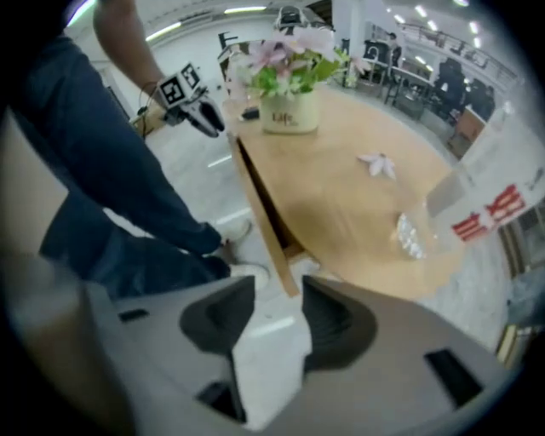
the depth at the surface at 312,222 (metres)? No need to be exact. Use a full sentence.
In camera coordinates, the surface at 312,222 has a depth of 0.15 m.

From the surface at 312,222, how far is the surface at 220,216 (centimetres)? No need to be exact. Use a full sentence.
The actual distance between the surface at 312,222 and the surface at 220,216 is close to 68 cm.

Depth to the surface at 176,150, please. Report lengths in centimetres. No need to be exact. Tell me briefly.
The depth of the surface at 176,150 is 131 cm.

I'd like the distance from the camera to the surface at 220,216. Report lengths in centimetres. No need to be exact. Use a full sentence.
The surface at 220,216 lies at roughly 72 cm from the camera.

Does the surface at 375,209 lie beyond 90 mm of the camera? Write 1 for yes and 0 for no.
1

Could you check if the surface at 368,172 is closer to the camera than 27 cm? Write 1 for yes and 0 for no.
1

